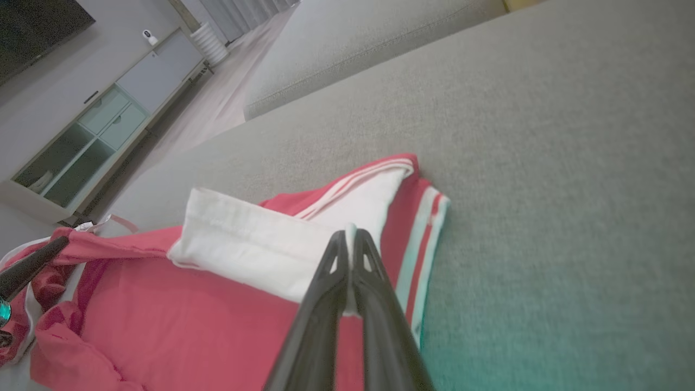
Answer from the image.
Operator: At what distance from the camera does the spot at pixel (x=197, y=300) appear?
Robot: 20.5 centimeters
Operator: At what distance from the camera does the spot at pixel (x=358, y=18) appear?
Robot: 49.9 centimeters
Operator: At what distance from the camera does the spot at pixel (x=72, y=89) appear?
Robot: 196.4 centimeters
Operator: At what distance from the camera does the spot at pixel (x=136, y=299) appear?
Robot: 24.5 centimeters
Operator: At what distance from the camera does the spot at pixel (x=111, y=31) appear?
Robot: 225.4 centimeters
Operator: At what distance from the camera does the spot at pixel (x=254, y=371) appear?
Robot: 15.1 centimeters
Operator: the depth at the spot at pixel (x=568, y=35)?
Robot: 19.2 centimeters
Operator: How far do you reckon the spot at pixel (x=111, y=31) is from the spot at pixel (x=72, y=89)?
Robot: 72.5 centimeters
